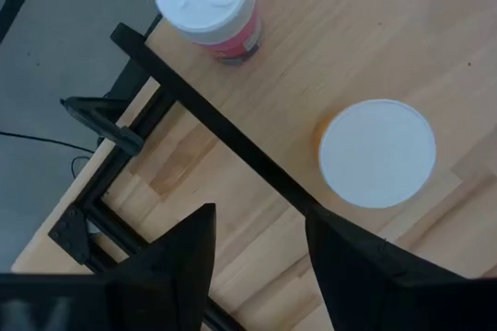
Which way is the white cap at (376, 150) from the gripper, left or right?
Right
How much farther forward along the approach axis is the white cap at (376, 150) than the fingertips?
About 1.9 centimetres
In this camera frame, is the white cap at (376, 150) above or below where the gripper is pointing, i.e. should it move up or down?
Up
